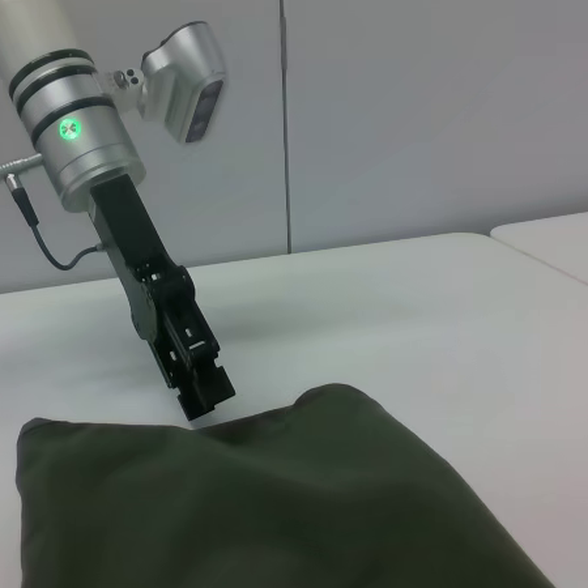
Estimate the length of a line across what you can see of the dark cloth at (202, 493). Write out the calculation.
Real span ≈ 23.1 cm
Opposite edges: (20, 493), (473, 493)
Apparent span = 473 − 20 = 453 px
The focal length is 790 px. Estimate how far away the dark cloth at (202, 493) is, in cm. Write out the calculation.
Depth = focal length × real span ÷ apparent span = 790 × 23.1 ÷ 453 = 40.3 cm
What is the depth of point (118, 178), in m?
0.482
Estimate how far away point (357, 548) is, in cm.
36.7
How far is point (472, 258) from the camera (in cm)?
75.3
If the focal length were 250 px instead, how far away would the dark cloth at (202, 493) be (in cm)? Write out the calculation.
Depth = focal length × real span ÷ apparent span = 250 × 23.1 ÷ 453 = 12.7 cm
